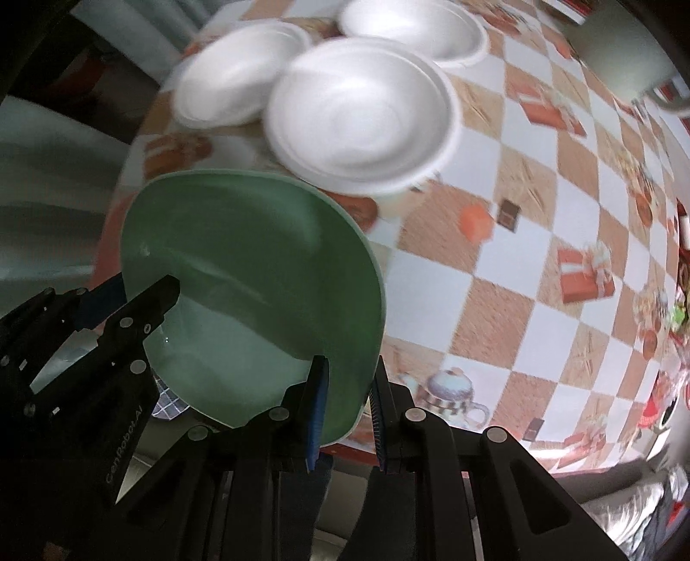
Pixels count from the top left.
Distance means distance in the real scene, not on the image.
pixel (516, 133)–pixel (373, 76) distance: 15.1 cm
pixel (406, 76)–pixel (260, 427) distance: 28.8 cm
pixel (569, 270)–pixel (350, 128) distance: 24.8 cm
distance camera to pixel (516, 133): 18.8 cm
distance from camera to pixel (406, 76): 18.9 cm
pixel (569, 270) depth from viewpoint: 19.4 cm
